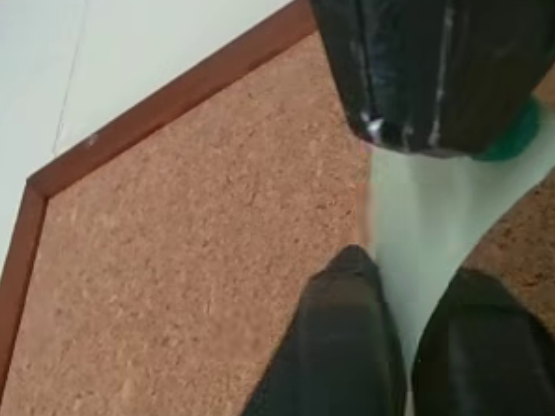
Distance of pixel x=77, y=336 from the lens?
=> 22.5 cm.
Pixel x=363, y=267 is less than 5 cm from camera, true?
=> Nope.
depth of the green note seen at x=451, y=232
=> 8.1 cm.
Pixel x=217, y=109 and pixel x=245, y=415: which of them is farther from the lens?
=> Pixel x=217, y=109.
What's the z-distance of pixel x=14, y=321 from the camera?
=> 25.5 cm.
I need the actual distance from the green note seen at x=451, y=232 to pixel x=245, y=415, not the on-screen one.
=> 3.0 cm.
